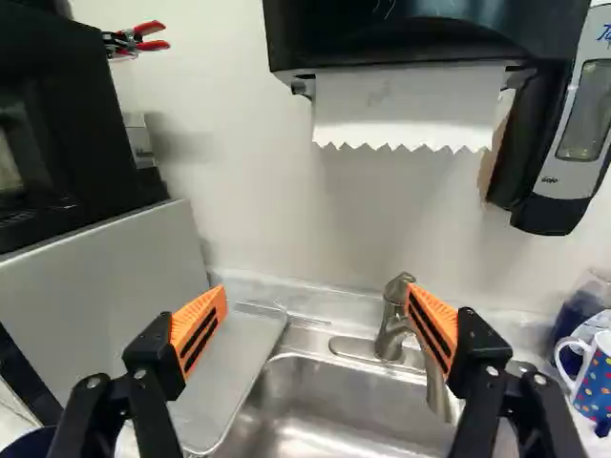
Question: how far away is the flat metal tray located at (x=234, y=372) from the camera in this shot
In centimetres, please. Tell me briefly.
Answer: About 46.9 cm from the camera.

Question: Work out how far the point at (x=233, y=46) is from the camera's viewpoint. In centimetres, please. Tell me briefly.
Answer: 43.6 cm or so.

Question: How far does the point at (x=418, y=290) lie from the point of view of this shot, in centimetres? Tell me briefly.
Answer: Estimated at 16.1 cm.

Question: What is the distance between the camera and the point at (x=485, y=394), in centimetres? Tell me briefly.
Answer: 9.4 cm.

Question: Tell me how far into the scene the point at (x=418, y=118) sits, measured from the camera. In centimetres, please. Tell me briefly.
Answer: Close to 25.0 cm.

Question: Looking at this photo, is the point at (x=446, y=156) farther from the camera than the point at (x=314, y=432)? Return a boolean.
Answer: false

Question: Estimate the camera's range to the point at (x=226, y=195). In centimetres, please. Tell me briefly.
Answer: About 57.4 cm.

